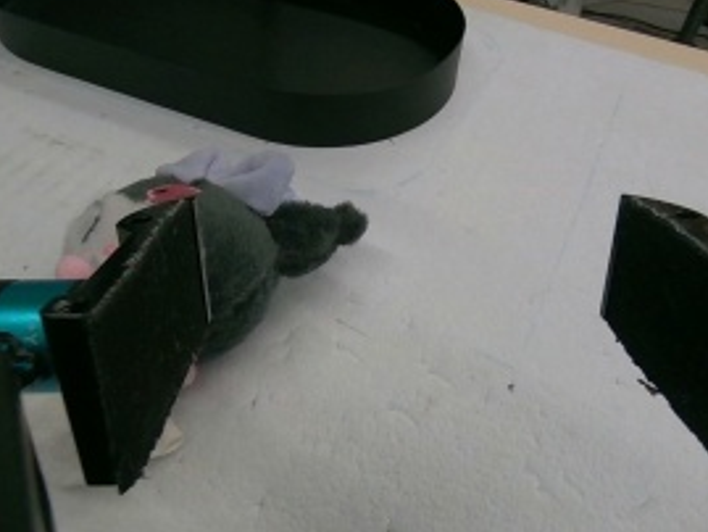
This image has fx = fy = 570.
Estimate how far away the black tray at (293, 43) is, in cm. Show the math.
Actual size ≈ 25.4 cm
Edge pixels: (6, 46), (459, 46)
Apparent size = 459 − 6 = 453 px
Depth = focal length × actual size / apparent size = 570 × 25.4 / 453 = 32.0 cm
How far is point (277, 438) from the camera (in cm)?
18.0
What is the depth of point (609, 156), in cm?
28.2
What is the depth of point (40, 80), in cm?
30.9
